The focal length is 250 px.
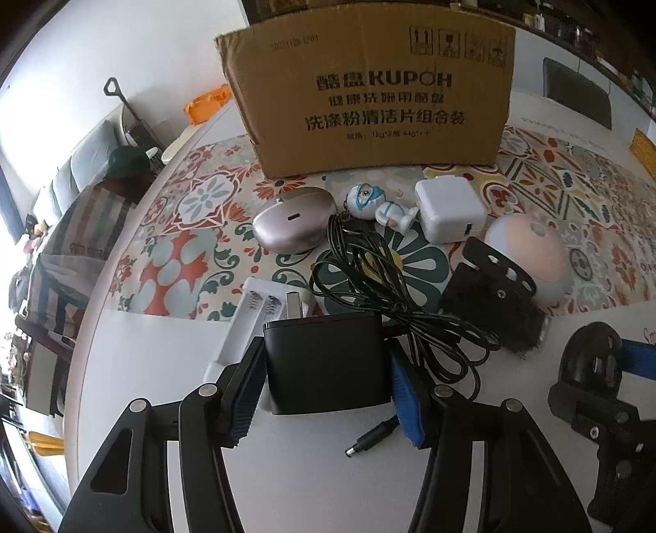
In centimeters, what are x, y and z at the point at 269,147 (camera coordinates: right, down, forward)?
(-4.8, -11.2, 19.1)

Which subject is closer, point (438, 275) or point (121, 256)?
point (438, 275)

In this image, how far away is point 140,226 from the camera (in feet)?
0.83

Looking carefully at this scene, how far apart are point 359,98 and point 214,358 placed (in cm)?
20.8

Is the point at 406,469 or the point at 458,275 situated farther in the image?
the point at 458,275

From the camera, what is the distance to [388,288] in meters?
0.13

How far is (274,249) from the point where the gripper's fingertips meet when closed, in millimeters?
75

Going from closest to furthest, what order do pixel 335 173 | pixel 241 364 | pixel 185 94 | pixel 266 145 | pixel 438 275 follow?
pixel 241 364 < pixel 438 275 < pixel 266 145 < pixel 335 173 < pixel 185 94

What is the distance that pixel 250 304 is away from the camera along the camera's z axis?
157 millimetres

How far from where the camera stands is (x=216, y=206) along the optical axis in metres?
0.23

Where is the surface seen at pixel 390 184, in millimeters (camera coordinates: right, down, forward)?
(57, -82, 204)

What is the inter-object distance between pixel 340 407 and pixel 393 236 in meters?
0.12

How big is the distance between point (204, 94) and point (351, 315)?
1.77m

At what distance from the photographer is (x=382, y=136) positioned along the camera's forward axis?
184 mm

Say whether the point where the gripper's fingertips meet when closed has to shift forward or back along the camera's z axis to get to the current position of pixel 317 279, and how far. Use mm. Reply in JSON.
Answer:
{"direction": "forward", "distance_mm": 26}

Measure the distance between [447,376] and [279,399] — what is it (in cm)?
7.8

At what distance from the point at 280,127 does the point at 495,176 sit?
20.6 cm

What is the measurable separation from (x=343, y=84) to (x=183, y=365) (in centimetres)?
23.3

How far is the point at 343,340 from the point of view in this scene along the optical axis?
0.10 meters

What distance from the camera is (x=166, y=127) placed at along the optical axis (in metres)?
1.33

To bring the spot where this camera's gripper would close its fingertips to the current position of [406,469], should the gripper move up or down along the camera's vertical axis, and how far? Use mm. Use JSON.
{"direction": "down", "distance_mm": 65}

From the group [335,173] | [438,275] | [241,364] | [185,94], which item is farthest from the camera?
[185,94]

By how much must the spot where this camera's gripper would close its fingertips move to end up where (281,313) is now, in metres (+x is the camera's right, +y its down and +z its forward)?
(-0.027, -0.014, 0.020)

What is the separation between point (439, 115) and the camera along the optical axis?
15.9cm

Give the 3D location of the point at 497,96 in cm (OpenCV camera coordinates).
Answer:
(14.4, -15.2, 13.1)

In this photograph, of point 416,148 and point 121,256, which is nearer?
point 416,148

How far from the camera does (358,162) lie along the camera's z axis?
8.23 inches
